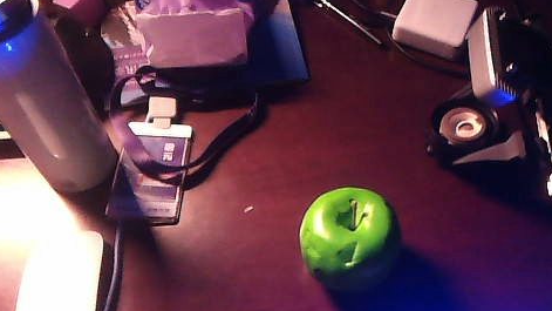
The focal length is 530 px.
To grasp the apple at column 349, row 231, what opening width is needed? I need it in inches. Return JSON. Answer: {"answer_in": 3.0}
